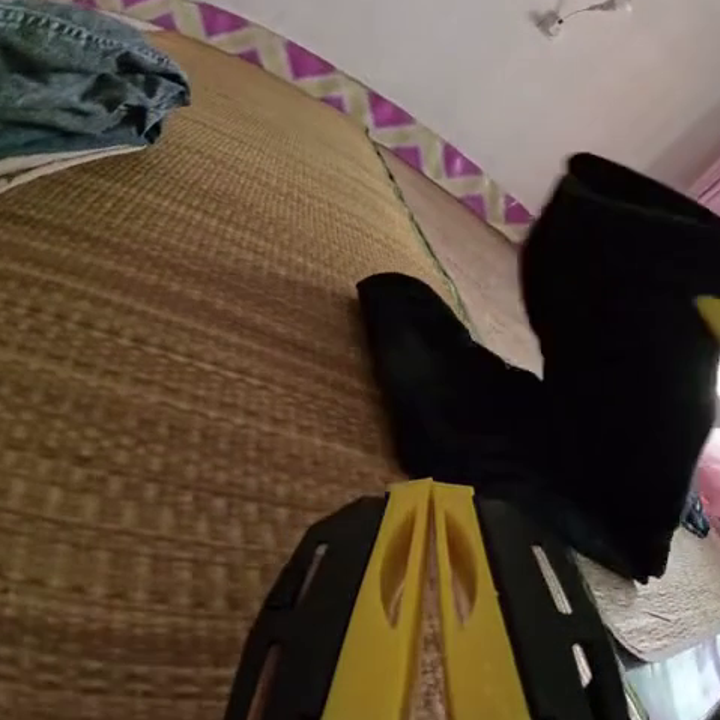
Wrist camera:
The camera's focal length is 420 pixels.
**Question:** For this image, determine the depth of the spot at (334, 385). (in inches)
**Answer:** 11.2 in

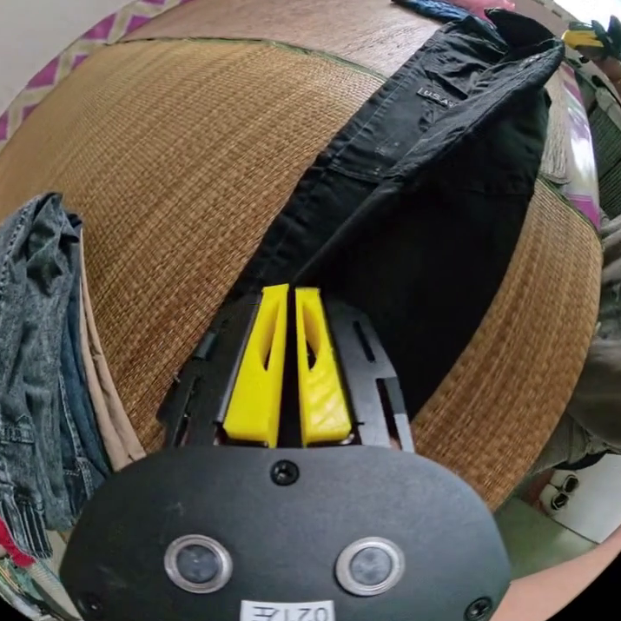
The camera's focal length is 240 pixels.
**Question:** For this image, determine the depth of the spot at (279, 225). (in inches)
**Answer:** 8.0 in

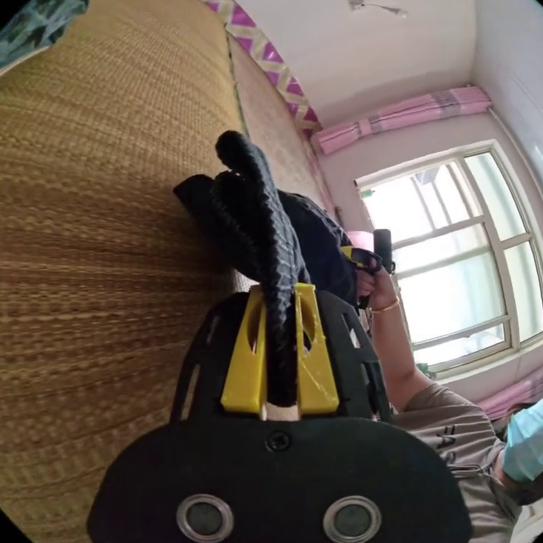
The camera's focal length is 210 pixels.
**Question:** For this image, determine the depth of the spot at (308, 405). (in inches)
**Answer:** 2.3 in

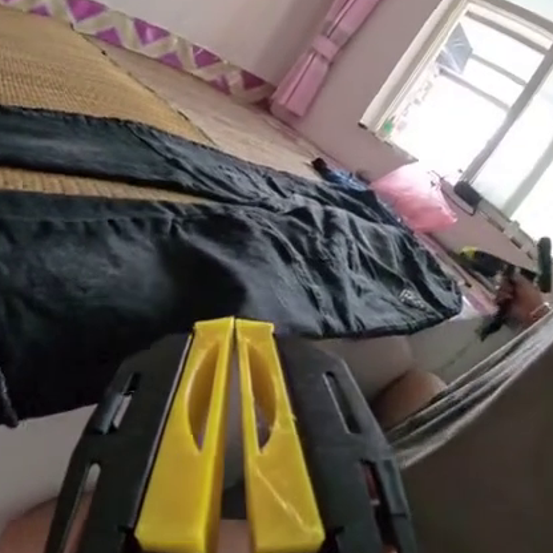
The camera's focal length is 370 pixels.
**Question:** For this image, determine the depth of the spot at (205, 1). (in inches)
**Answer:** 69.0 in

